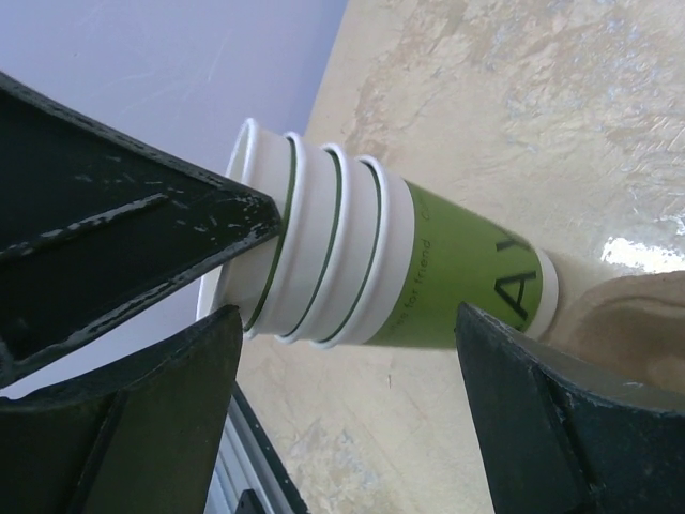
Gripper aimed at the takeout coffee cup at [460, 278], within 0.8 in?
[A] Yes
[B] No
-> [B] No
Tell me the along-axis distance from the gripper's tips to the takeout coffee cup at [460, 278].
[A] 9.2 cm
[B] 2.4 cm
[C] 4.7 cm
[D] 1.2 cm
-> [B] 2.4 cm
